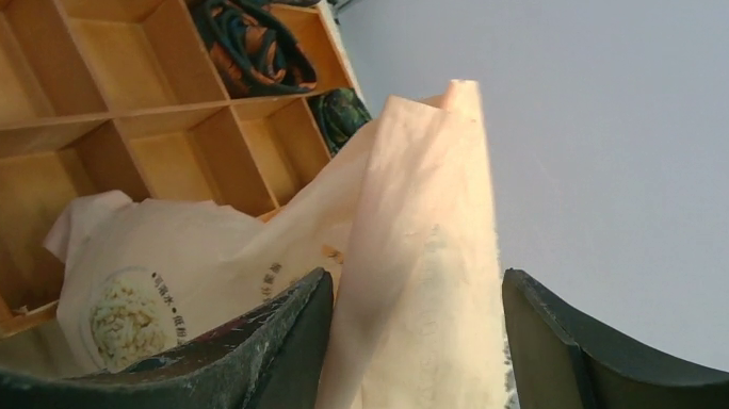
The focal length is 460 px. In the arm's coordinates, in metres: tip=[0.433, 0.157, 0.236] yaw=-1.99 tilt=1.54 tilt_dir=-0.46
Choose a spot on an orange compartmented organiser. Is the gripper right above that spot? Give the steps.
Orange compartmented organiser: pixel (113, 116)
Spot straight below the gripper: (419, 279)
Offset right in the picture: about -0.070 m
Offset up in the picture: about 0.122 m
Picture right, in the arm's axes = (cos(yaw), sin(yaw)) = (cos(-1.99), sin(-1.99)) = (-0.407, -0.913)
Picture up, in the arm's axes = (-sin(yaw), cos(yaw)) = (0.913, -0.407)
Move = offset right * picture right + offset up * picture up = -0.070 * (-0.407, -0.913) + 0.122 * (0.913, -0.407) = (0.140, 0.014) m
New position = tip + move = (0.433, 0.157) + (0.140, 0.014) = (0.573, 0.171) m
Length of the move = sqrt(0.140^2 + 0.014^2) = 0.141 m
Lined up (within 0.02 m)? 0.141 >= 0.02, so no
